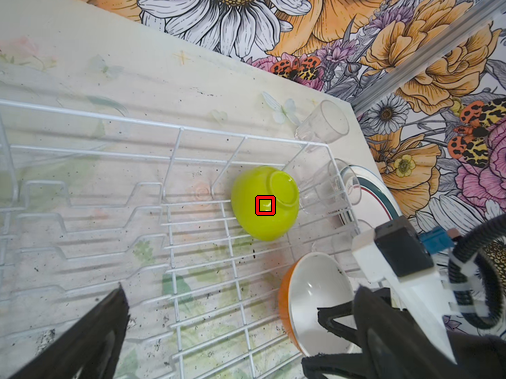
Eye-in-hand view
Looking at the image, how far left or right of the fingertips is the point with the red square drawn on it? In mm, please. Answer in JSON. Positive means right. {"right_mm": 34}
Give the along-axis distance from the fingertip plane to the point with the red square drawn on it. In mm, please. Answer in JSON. {"estimate_mm": 196}
